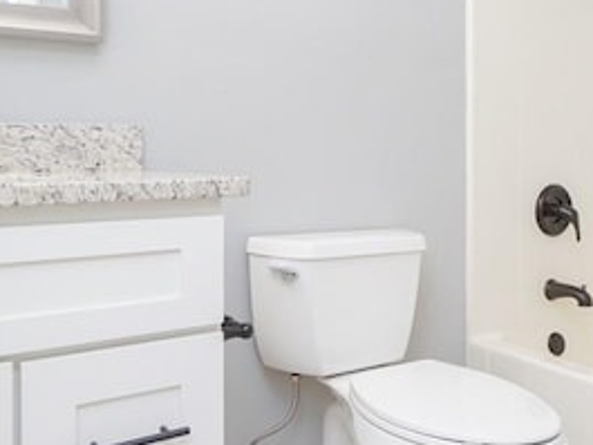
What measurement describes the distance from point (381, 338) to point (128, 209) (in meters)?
0.81

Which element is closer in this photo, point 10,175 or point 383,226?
point 10,175

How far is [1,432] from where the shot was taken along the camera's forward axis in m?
0.88

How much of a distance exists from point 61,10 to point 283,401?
1.05 metres

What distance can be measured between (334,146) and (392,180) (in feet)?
0.67

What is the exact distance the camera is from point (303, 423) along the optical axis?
1745 millimetres

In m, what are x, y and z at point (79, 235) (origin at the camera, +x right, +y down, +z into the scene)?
(-0.29, 0.01, 0.91)

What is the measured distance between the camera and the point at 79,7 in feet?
4.38

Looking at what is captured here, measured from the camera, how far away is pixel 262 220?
161 cm

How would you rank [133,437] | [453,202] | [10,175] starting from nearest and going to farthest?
[133,437], [10,175], [453,202]

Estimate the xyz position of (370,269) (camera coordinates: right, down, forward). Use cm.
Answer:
(17, 10, 153)

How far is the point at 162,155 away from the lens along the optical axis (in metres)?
1.47

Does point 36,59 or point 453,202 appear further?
point 453,202

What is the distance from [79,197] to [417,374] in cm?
89

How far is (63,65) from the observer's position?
1.36 meters

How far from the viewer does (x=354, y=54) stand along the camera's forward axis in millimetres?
1695

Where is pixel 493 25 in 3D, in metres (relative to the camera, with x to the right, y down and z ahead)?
(0.59, -0.59, 1.90)

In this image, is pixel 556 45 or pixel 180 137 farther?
pixel 556 45

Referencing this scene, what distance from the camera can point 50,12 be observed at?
131cm

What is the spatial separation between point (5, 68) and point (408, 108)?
100cm

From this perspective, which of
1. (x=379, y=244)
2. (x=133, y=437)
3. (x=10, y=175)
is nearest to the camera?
(x=133, y=437)

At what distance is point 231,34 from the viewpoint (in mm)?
1523

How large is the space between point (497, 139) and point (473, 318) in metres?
0.53
